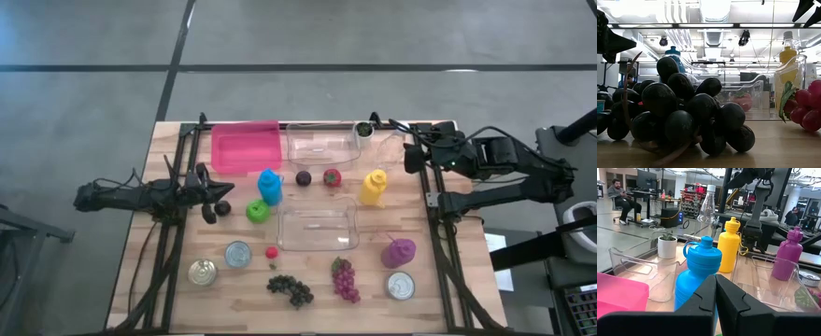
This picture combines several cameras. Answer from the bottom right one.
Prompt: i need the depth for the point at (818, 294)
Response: About 41.9 cm.

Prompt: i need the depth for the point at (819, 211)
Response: About 474.9 cm.

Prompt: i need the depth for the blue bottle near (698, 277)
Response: About 19.3 cm.

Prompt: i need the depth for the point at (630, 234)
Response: About 360.7 cm.

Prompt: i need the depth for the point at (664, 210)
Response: About 446.0 cm.

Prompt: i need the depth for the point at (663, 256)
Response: About 58.3 cm.

